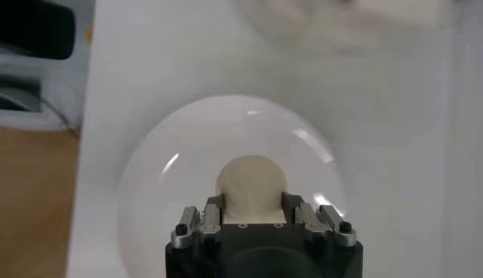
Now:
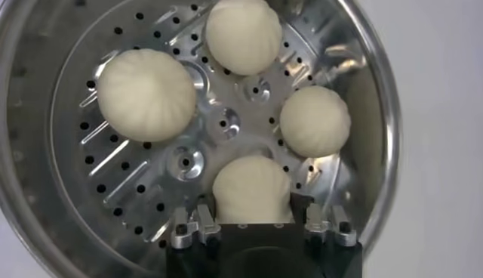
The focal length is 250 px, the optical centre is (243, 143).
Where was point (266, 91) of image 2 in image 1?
out of view
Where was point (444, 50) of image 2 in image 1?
out of view
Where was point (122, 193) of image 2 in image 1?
out of view
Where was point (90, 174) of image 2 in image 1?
out of view
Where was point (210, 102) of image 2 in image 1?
out of view
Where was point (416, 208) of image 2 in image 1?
out of view
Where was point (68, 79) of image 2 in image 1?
out of view
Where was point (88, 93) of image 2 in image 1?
out of view
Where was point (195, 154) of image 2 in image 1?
out of view
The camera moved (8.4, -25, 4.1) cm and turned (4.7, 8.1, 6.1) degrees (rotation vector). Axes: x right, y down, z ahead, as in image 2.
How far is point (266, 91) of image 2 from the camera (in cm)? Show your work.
In image 1: out of view, so can't triangulate
Depth ~ 26.6 cm
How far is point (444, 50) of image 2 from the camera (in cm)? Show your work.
In image 1: out of view, so can't triangulate
Depth ~ 35.7 cm
